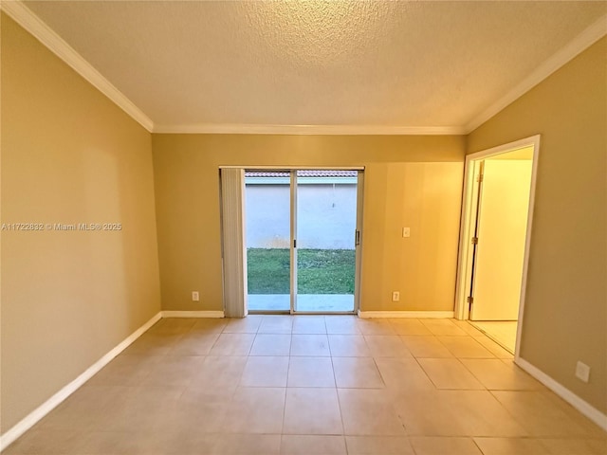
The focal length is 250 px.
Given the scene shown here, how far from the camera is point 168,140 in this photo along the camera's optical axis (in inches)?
112

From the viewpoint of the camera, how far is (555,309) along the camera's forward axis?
1852 mm

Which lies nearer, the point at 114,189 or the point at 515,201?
the point at 114,189

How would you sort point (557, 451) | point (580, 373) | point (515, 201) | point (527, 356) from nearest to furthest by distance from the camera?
1. point (557, 451)
2. point (580, 373)
3. point (527, 356)
4. point (515, 201)

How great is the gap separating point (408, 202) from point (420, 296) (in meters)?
1.19

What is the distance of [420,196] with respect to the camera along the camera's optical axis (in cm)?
294

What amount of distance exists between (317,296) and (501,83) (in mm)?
2951

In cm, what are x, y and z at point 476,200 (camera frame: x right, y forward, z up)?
(200, 284, 31)

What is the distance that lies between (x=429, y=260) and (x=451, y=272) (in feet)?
1.08

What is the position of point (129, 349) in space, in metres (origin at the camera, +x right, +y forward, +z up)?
(-1.68, 2.37, -1.18)

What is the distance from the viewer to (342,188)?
3.05 m

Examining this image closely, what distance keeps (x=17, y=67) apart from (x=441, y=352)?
149 inches

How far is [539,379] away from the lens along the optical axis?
1.95 meters

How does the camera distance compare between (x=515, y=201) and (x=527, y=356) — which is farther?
(x=515, y=201)

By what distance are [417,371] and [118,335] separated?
2.72 m

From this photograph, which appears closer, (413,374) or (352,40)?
(352,40)

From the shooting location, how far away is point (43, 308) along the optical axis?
5.24 ft

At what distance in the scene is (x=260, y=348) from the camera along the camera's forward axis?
2.40 m

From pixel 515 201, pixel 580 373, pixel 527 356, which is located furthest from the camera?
pixel 515 201

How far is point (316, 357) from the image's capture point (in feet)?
7.38

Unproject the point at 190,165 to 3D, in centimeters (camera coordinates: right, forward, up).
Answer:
(-133, 287, 73)

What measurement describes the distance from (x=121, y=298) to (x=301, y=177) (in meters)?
2.25

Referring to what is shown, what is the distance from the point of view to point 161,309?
305 cm
